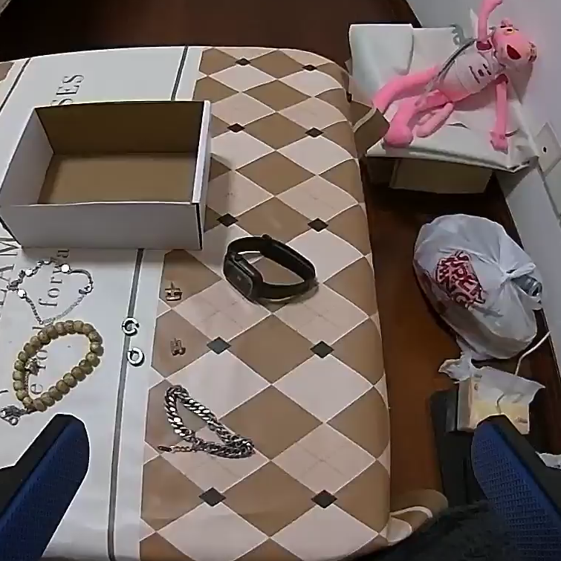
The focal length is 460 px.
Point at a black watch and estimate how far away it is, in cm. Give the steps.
Location: (240, 273)
Opposite edges: (223, 270), (313, 267)
Span in the image = sqrt((313 - 223)**2 + (270 - 267)**2) = 90 px
Real span ~ 7.7 cm
Distance from the camera = focal length * real span / span in the image = 460 * 7.7 / 90 = 39.4 cm
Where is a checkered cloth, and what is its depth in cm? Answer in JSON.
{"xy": [298, 371], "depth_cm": 36.4}
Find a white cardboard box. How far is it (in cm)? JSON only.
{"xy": [108, 172], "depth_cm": 43.0}
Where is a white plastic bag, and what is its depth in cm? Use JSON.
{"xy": [475, 276], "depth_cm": 72.5}
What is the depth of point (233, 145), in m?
0.46
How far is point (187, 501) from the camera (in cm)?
31.2
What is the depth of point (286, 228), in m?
0.42
